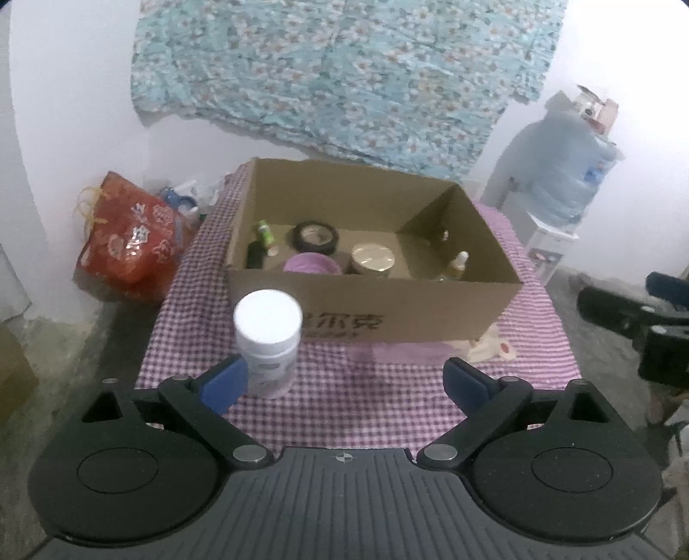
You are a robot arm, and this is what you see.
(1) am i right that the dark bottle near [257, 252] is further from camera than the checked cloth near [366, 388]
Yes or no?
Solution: yes
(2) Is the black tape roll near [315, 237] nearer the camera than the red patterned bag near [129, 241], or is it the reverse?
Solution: the black tape roll
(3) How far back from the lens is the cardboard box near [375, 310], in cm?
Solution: 30.9 cm
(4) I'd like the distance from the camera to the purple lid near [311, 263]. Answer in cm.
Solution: 40.4 cm
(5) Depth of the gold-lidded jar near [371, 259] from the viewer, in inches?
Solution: 15.8 in
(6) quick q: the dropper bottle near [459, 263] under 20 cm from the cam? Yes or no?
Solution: no
